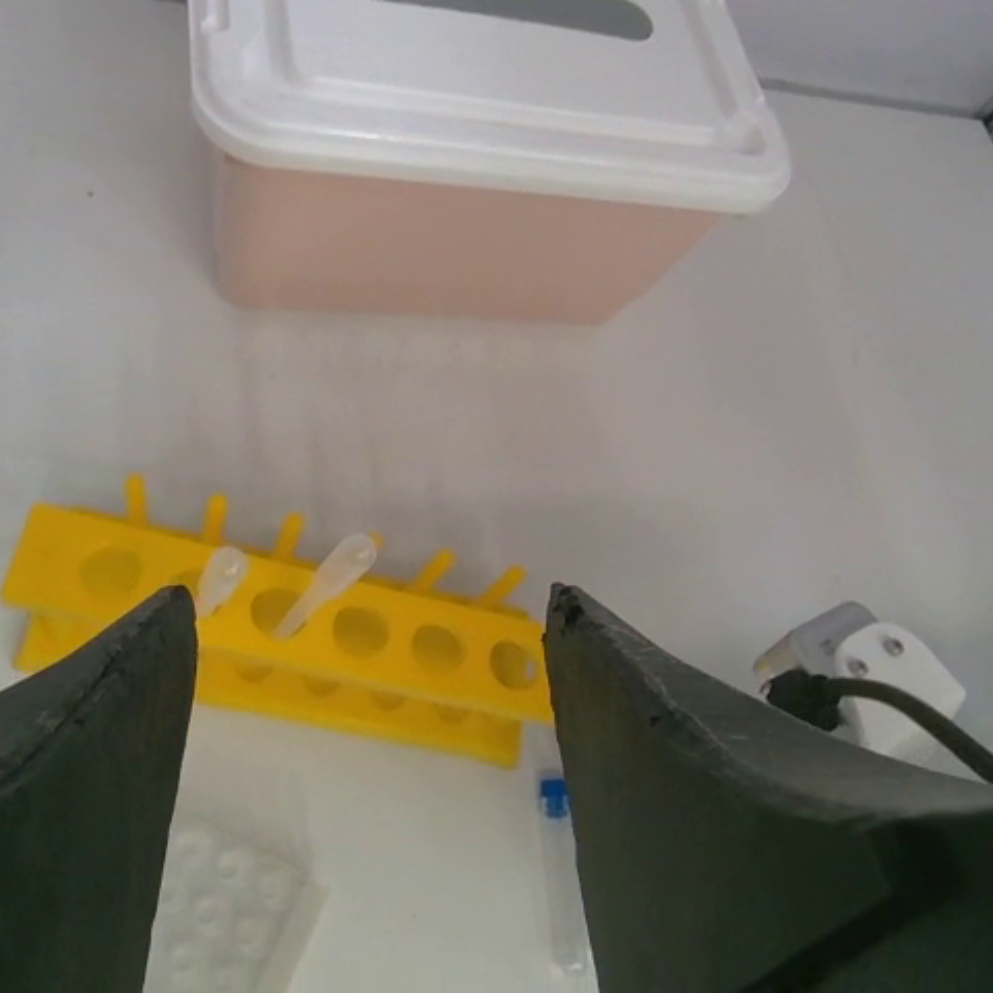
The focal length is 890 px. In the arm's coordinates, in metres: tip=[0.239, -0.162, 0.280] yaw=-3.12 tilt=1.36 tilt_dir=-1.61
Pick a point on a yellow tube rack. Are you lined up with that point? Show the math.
Yellow tube rack: pixel (408, 667)
Where the gripper would land if it went straight down: (206, 816)
Offset right in the image ≈ 0.064 m
Offset up in the image ≈ 0.045 m
Image right, in the arm's axes = (cos(yaw), sin(yaw)) = (cos(-3.12), sin(-3.12)) = (-1.000, -0.022)
Image up, in the arm's axes = (-sin(yaw), cos(yaw)) = (0.022, -1.000)
Move = offset right * image right + offset up * image up = 0.064 * (-1.000, -0.022) + 0.045 * (0.022, -1.000) = (-0.063, -0.046) m
Target = tip + move = (0.239, -0.162) + (-0.063, -0.046) = (0.176, -0.208) m
Distance to move = sqrt((-0.063)^2 + (-0.046)^2) = 0.078 m
Lined up (within 0.02 m)? 0.078 >= 0.02, so no
